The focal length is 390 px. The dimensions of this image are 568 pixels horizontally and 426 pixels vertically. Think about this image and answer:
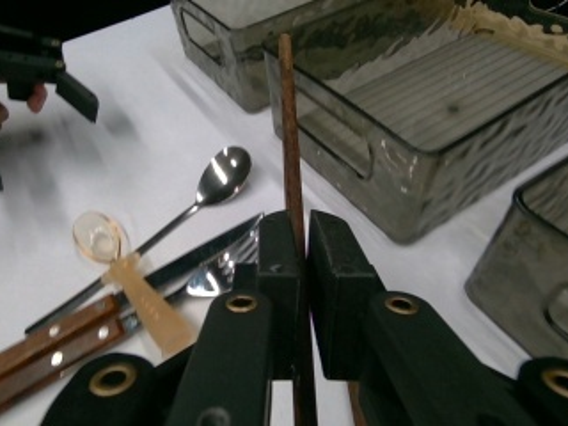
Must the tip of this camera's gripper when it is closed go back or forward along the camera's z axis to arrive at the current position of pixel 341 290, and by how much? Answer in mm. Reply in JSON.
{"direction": "back", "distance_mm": 40}

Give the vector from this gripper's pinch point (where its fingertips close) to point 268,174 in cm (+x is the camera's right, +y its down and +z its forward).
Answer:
(-1.4, -3.5, 17.9)

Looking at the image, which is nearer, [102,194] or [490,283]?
[490,283]

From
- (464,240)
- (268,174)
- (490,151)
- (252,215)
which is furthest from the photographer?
(268,174)

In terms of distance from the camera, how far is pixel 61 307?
0.229m

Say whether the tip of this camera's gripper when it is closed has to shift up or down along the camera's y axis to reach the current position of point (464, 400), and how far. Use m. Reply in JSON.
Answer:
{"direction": "down", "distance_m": 0.016}

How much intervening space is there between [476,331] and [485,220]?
0.075 meters

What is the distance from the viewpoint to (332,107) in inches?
8.86

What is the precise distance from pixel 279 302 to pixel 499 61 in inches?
14.89

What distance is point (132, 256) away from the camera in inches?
9.32

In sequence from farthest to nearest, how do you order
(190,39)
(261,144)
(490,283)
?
(190,39), (261,144), (490,283)

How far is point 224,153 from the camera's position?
280 mm

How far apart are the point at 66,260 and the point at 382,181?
0.214 m

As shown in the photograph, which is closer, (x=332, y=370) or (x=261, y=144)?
(x=332, y=370)

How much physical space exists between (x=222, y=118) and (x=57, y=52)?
5.66 inches

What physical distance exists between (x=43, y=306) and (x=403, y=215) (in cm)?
22.7

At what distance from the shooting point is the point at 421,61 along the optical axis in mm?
369

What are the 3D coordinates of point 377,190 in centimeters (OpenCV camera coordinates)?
(5.4, -1.3, 23.1)

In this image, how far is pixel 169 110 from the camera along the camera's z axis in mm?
358

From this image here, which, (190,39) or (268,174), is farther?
(190,39)

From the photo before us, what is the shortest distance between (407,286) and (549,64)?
26.5cm

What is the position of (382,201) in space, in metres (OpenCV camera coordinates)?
(0.058, -0.007, 0.232)

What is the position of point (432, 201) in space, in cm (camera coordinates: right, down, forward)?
(8.1, -0.6, 21.7)

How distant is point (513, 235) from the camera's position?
0.167m

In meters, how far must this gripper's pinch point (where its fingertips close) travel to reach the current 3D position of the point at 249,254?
0.130

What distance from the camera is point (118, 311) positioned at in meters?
0.220

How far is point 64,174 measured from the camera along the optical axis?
315 millimetres
